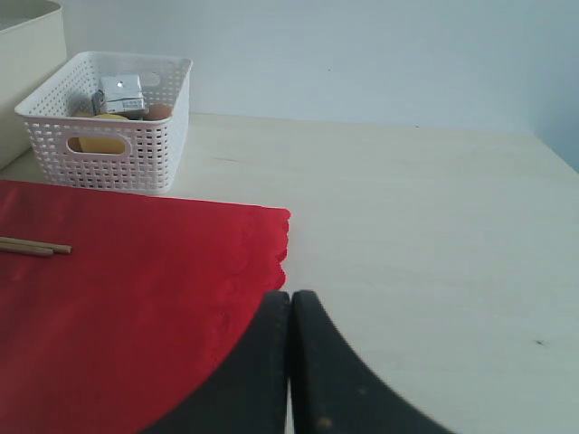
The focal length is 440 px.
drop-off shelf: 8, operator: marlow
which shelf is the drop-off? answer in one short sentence the drop-off is shelf 8.
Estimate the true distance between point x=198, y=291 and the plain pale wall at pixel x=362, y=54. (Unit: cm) Approximately 42.8cm
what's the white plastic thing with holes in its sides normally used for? holding and carrying things
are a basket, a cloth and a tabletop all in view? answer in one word yes
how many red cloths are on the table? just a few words just one red cloth
